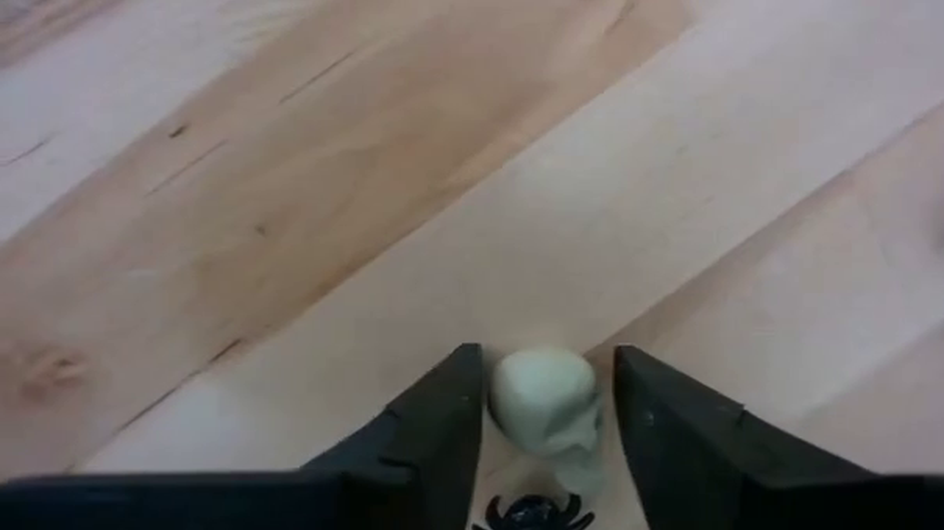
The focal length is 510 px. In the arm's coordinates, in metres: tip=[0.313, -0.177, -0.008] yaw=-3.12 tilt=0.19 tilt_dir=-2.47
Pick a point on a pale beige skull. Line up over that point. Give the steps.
Pale beige skull: at (546, 401)
Spot straight below the gripper: (550, 366)
Offset right in the image ≈ -0.003 m
Offset up in the image ≈ -0.002 m
Image right, in the arm's axes = (cos(yaw), sin(yaw)) = (cos(-3.12), sin(-3.12)) = (-1.000, -0.022)
Image up, in the arm's axes = (-sin(yaw), cos(yaw)) = (0.022, -1.000)
Move = offset right * image right + offset up * image up = -0.003 * (-1.000, -0.022) + (-0.002) * (0.022, -1.000) = (0.003, 0.002) m
New position = tip + move = (0.313, -0.177) + (0.003, 0.002) = (0.316, -0.175) m
Distance to move = sqrt(0.003^2 + 0.002^2) = 0.004 m
Lined up to begin with (within 0.02 m)? 0.004 < 0.02, so yes
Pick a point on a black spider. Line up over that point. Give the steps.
Black spider: at (531, 518)
Spot straight below the gripper: (550, 366)
Offset right in the image ≈ -0.004 m
Offset up in the image ≈ -0.036 m
Image right, in the arm's axes = (cos(yaw), sin(yaw)) = (cos(-3.12), sin(-3.12)) = (-1.000, -0.022)
Image up, in the arm's axes = (-sin(yaw), cos(yaw)) = (0.022, -1.000)
Move = offset right * image right + offset up * image up = -0.004 * (-1.000, -0.022) + (-0.036) * (0.022, -1.000) = (0.003, 0.036) m
New position = tip + move = (0.313, -0.177) + (0.003, 0.036) = (0.316, -0.141) m
Distance to move = sqrt(0.003^2 + 0.036^2) = 0.036 m
Lined up to begin with (within 0.02 m)? 0.036 >= 0.02, so no
